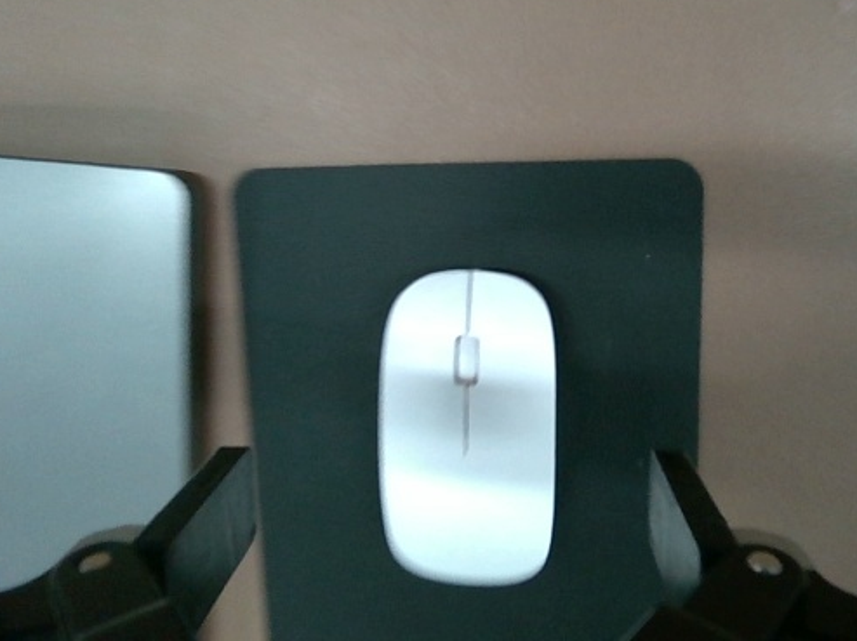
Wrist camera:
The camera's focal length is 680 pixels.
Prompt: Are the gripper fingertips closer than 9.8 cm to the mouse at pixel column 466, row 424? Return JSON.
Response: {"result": true}

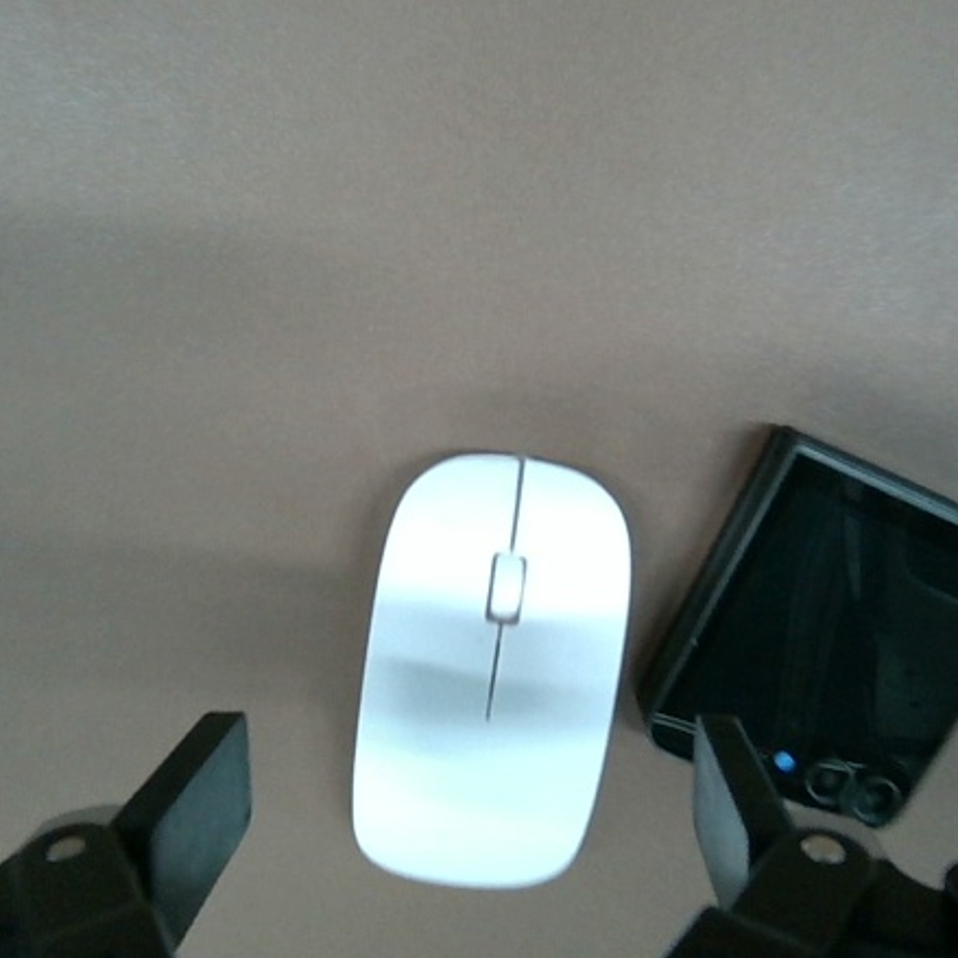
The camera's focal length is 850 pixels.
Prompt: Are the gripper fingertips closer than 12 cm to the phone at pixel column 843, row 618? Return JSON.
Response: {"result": true}

